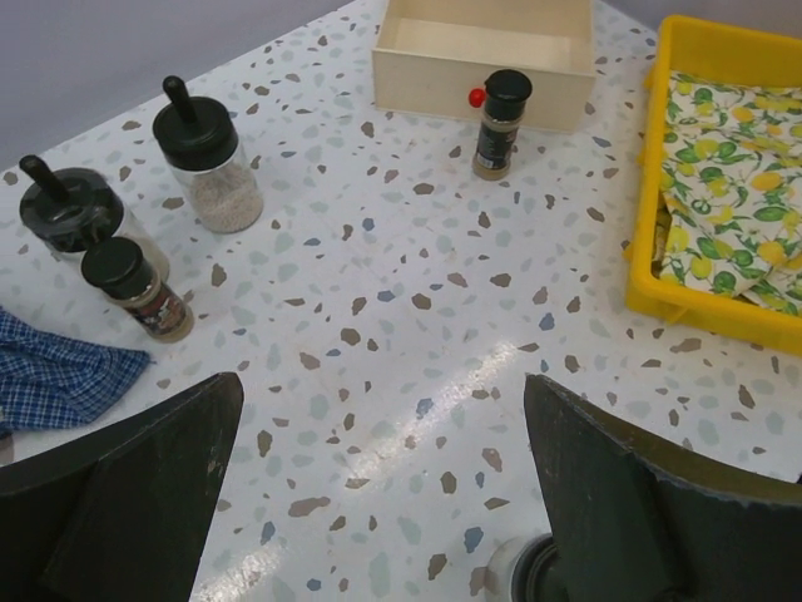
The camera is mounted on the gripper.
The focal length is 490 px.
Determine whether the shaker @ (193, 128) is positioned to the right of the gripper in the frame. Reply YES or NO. NO
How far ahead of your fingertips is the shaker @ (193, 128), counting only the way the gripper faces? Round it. Something like 0.28 m.
